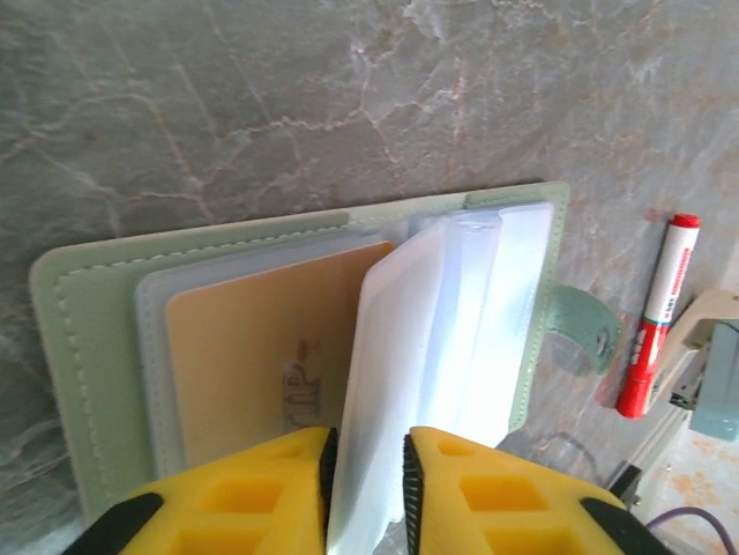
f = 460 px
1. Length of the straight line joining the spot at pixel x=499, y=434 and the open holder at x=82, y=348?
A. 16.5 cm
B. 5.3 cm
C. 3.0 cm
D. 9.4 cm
A. 16.5 cm
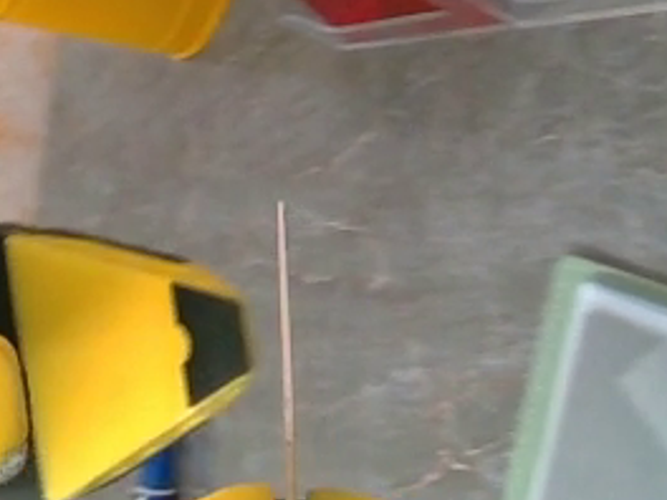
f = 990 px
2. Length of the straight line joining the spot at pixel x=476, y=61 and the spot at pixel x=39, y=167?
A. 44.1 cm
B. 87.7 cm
A. 44.1 cm
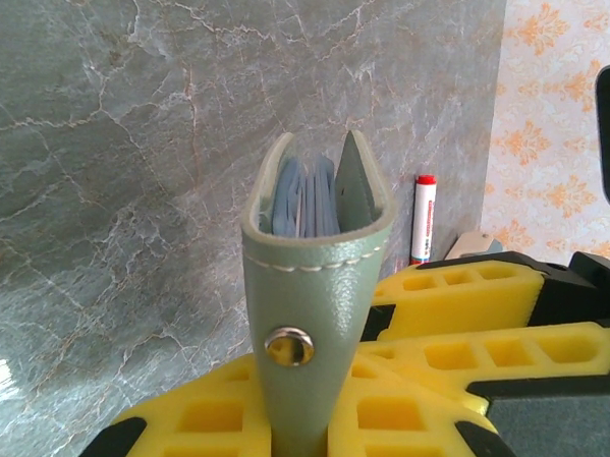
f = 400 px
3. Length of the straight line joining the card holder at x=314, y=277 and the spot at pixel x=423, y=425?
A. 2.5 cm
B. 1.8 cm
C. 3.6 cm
C. 3.6 cm
